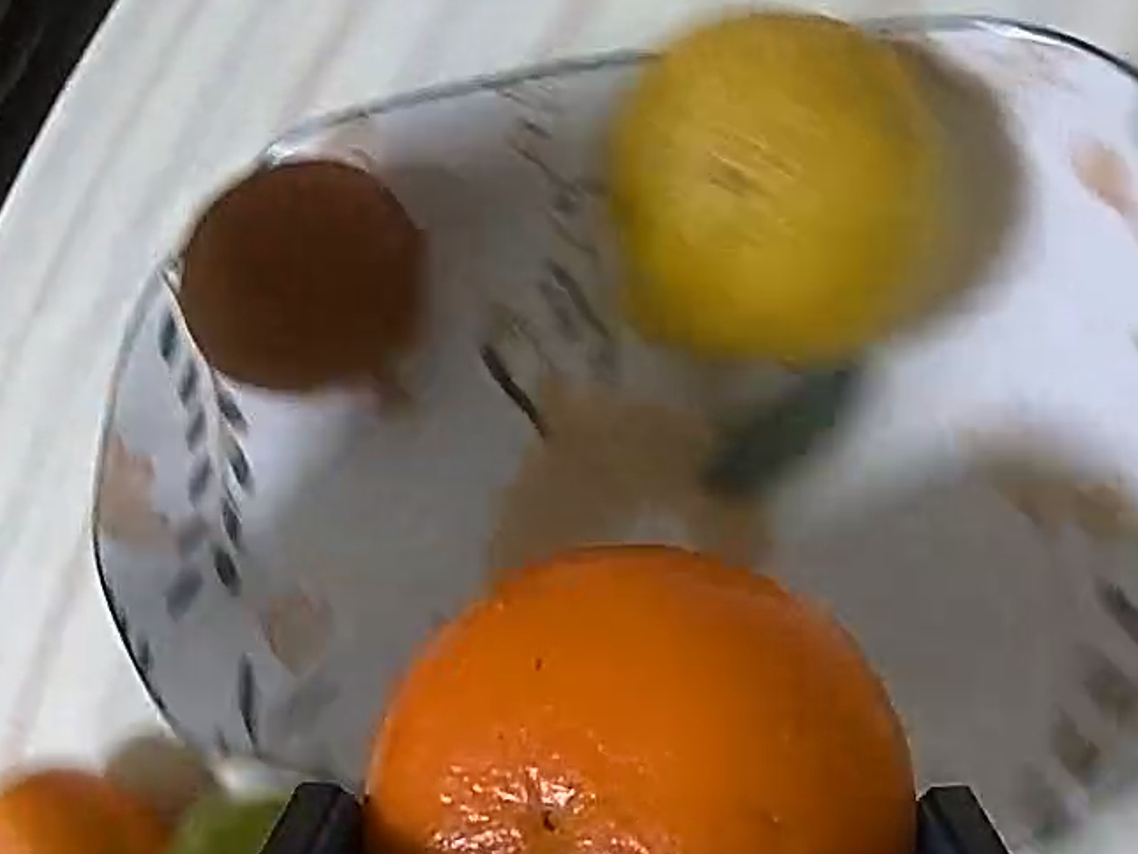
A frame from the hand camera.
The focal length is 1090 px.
Question: Is the lemon near (778, 142) farther from the camera than the large orange near (641, 779)? Answer farther if so, closer if not.
Answer: Farther.

Question: in the picture, is the lemon near (778, 142) down or up relative to the patterned oval plate near (1063, 500)?
Answer: Up.

Question: How do I get the patterned oval plate near (1063, 500) to the location of the large orange near (641, 779)? Answer in camera directions: left/right, up/down, forward/back.
Answer: Left: 77 millimeters, down: 28 millimeters, back: 88 millimeters.

Question: The patterned oval plate near (1063, 500) is fixed in place; which horizontal direction should the lemon near (778, 142) be shifted to reach it?
Answer: Right.

Question: Is the lemon near (778, 142) narrower than 30 millimeters or not? Answer yes or no.
Answer: No.

